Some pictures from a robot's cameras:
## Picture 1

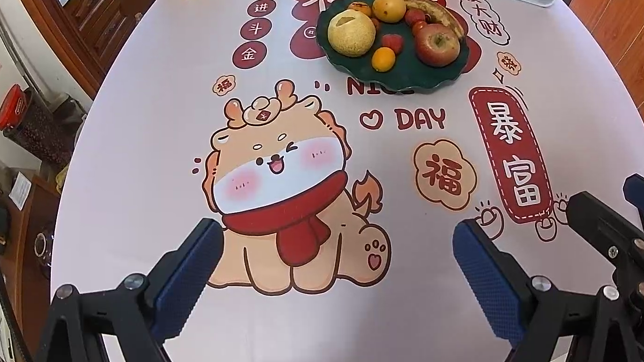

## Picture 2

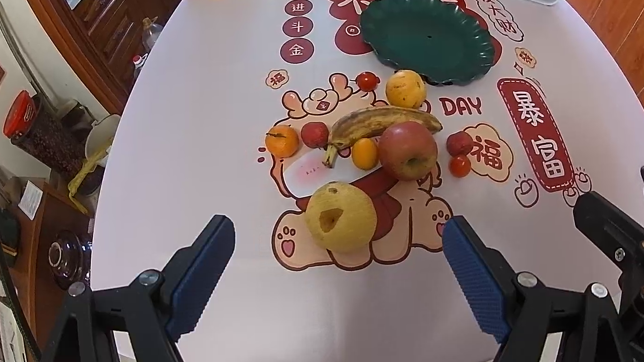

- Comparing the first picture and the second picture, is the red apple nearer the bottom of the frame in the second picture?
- Yes.
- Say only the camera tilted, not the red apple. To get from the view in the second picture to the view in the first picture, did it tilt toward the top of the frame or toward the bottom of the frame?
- Toward the bottom of the frame.
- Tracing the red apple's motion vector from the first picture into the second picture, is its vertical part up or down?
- Down.
